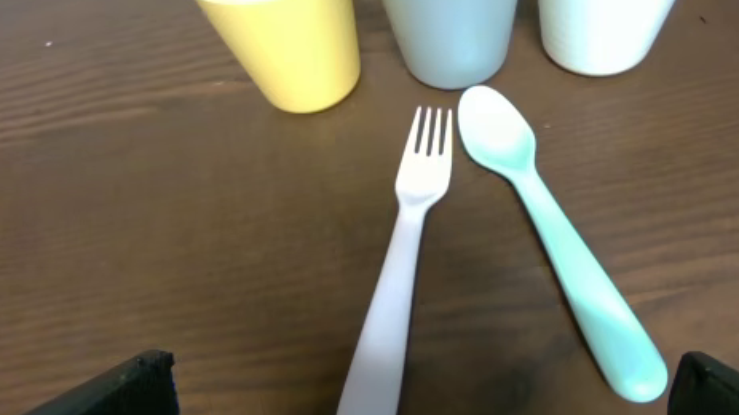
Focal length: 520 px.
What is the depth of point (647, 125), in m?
0.254
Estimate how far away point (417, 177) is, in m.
0.252
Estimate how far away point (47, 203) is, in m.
0.278
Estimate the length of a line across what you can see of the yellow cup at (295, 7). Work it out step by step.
Physical span ≈ 6.4 cm
Edges: (210, 20), (349, 0)
Span in pixels = √((349 - 210)² + (20 - 0)²) = 140 px
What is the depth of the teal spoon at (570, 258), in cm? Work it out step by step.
Physical span ≈ 16.5 cm
Edges: (468, 89), (655, 397)
Span in pixels = √((655 - 468)² + (397 - 89)²) = 360 px
Distance from the camera = focal length · physical span / span in pixels = 520 · 16.5 / 360 = 23.8 cm
